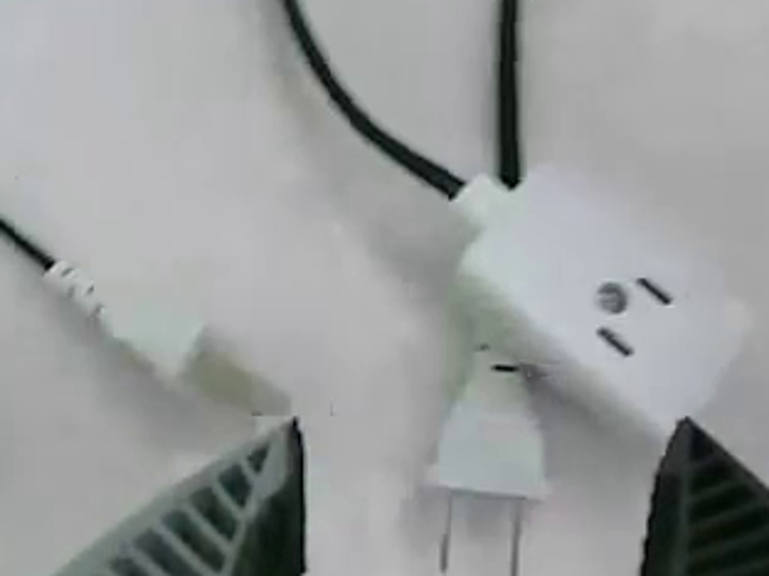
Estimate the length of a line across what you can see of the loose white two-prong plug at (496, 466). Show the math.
Real size ≈ 2.0 cm
Edge pixels: (440, 451), (545, 480)
Apparent size = √((545 - 440)² + (480 - 451)²) = 109 px
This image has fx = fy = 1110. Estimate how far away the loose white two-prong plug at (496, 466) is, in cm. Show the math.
Depth = focal length × real size / apparent size = 1110 × 2.0 / 109 = 20.4 cm
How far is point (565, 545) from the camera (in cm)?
20.9
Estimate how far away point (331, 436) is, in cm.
21.7
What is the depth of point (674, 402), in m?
0.187
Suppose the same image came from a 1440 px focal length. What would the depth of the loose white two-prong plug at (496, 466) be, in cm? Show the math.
Depth = focal length × real size / apparent size = 1440 × 2.0 / 109 = 26.4 cm
